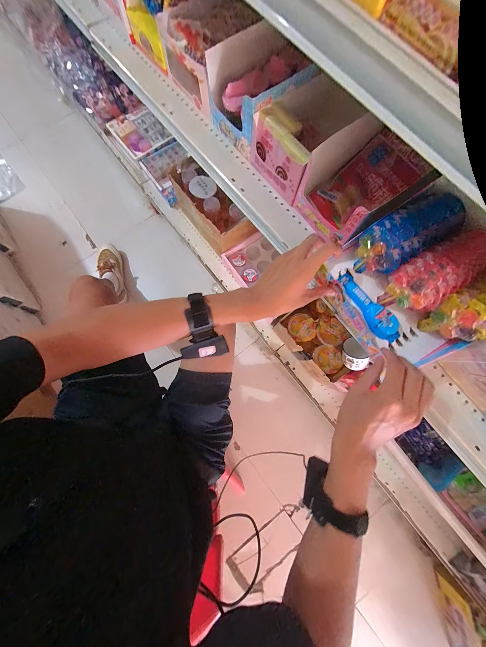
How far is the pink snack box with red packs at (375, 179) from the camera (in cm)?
39.8
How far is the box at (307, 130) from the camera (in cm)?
41.6
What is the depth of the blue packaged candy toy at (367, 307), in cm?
35.2
